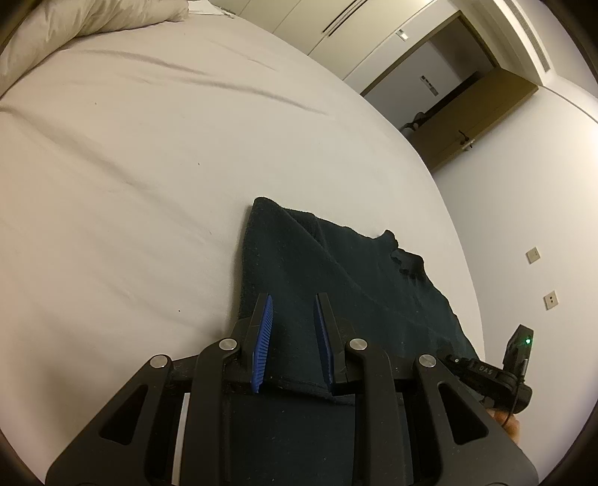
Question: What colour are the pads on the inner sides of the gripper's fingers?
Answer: The pads on the gripper's fingers are blue.

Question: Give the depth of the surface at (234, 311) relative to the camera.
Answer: about 15.6 cm

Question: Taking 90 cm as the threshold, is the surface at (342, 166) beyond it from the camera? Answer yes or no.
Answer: no

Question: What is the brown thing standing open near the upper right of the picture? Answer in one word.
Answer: Door

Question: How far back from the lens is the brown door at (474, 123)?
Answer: about 166.4 cm

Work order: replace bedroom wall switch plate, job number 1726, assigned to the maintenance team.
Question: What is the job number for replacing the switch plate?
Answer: The job number is 1726.

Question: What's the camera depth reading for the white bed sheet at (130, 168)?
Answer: about 15.1 cm

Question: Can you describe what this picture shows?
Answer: A black two-fingered gripper reaches towards a dark piece of clothing lying on a pale sheet, with cupboards, an open door and a white wall behind.

